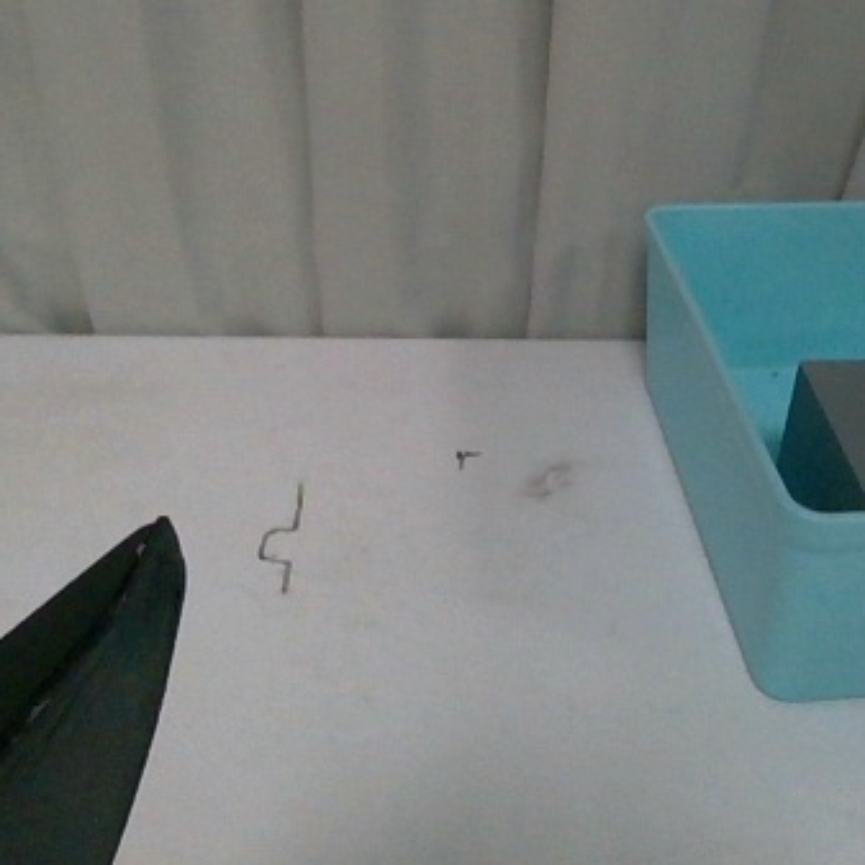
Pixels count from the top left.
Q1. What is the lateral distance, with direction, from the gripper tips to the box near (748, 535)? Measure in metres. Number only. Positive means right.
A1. +0.089

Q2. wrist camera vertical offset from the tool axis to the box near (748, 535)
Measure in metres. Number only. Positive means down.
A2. +0.193

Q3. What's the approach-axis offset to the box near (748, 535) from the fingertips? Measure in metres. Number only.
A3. 0.214

